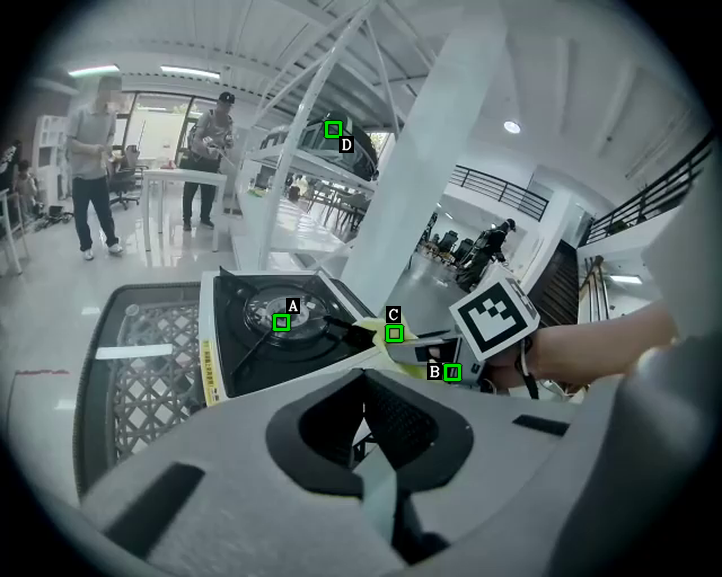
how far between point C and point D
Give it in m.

Around 0.808 meters

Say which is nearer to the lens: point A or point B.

Point B

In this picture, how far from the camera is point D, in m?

Around 0.559 meters

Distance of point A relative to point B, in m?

Around 0.231 meters

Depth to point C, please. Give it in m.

Around 0.248 meters

